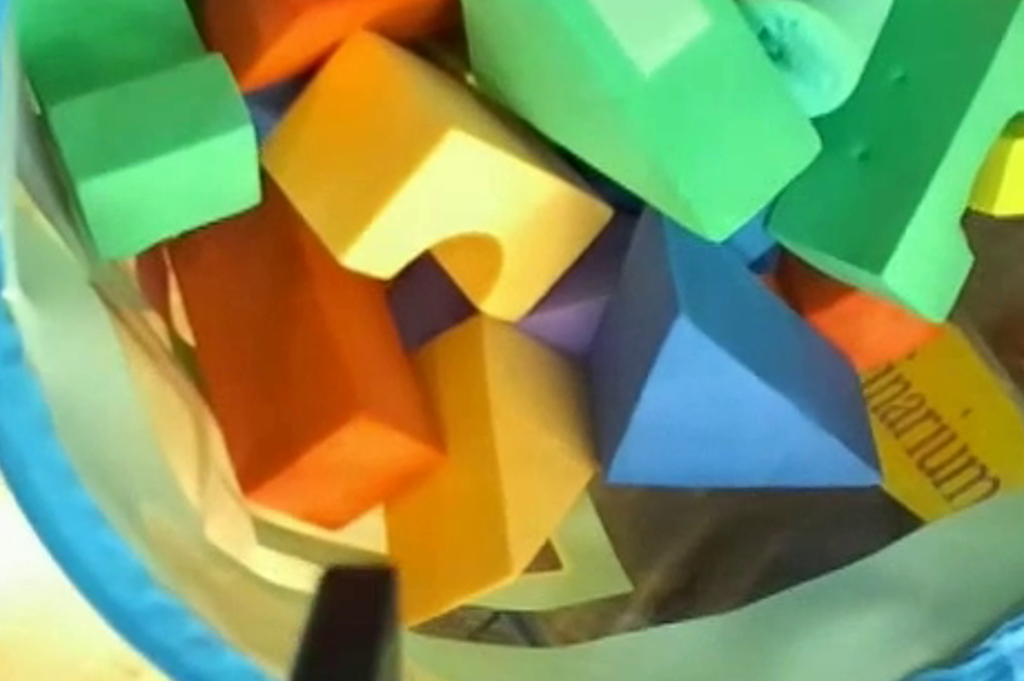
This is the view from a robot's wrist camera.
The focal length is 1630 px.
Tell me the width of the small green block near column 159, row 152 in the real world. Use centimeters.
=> 3.8 cm or so.
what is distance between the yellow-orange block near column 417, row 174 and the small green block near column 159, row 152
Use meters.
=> approx 0.054 m
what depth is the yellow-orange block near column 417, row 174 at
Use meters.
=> Close to 0.349 m.
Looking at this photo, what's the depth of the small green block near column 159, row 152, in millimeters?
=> 331 mm from the camera.
